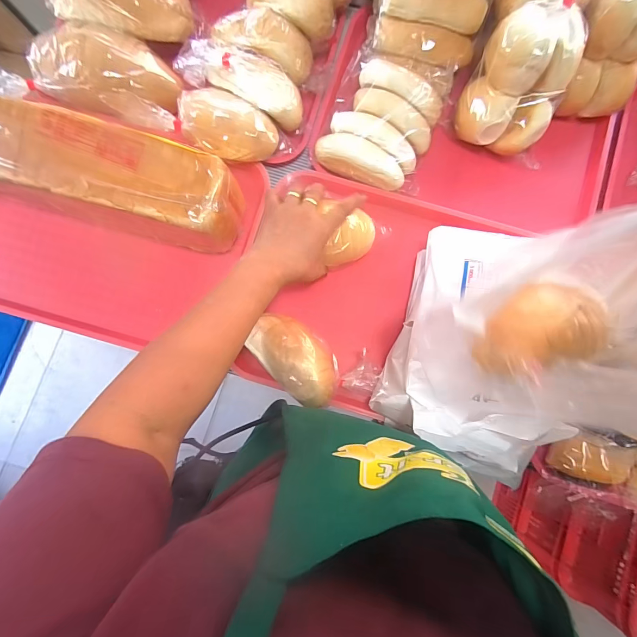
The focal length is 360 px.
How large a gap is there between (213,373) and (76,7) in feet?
1.669

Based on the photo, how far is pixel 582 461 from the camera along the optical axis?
0.425m

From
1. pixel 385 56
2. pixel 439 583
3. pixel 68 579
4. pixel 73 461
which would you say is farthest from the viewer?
pixel 385 56

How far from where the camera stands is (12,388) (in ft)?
3.894

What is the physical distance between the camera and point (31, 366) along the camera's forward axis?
1.182 meters

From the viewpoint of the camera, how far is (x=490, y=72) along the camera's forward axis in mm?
447

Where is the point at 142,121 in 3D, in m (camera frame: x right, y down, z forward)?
(-0.229, -0.256, 0.477)

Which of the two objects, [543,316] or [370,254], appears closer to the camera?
[543,316]

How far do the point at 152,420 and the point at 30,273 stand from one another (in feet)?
1.249

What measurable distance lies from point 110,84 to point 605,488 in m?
0.814

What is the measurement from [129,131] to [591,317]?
0.509 m

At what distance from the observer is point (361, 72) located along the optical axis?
0.496 m

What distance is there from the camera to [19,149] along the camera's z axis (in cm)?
41.9

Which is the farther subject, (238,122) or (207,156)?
(238,122)

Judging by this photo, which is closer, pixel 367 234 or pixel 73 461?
pixel 73 461

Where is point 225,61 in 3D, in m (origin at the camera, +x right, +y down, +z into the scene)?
(-0.119, -0.331, 0.473)

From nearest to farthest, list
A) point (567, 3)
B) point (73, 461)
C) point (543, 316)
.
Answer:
1. point (73, 461)
2. point (543, 316)
3. point (567, 3)

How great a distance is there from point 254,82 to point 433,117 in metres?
0.243

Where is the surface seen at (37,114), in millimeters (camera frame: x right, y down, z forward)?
(-314, -228, 412)

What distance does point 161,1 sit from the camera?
1.549ft

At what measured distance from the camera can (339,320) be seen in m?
0.508

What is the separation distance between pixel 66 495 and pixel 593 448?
527 millimetres

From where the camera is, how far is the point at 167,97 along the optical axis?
498 mm
